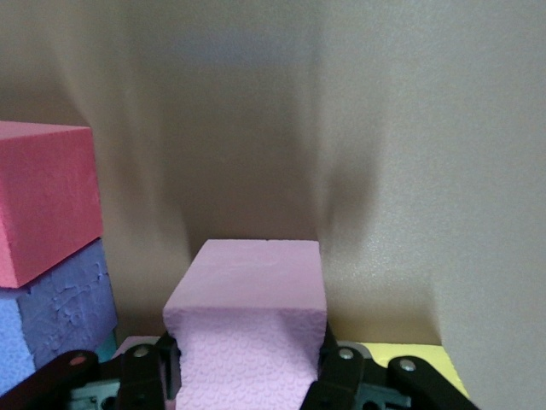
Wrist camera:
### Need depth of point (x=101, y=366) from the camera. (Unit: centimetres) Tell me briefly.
The camera sees point (x=101, y=366) at a depth of 11.2 centimetres.

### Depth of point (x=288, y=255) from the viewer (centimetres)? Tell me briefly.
The distance from the camera to point (x=288, y=255) is 15.5 centimetres.

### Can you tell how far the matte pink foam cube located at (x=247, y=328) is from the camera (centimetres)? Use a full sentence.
The distance from the camera to the matte pink foam cube located at (x=247, y=328) is 11.9 centimetres.

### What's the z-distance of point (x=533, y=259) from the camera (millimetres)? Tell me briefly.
The distance between the lens and point (x=533, y=259) is 160 millimetres.

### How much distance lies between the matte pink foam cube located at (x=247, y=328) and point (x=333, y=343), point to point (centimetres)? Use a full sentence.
Measured in 3D, the distance from the matte pink foam cube located at (x=247, y=328) to point (x=333, y=343) is 3.3 centimetres.

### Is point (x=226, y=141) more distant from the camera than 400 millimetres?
No

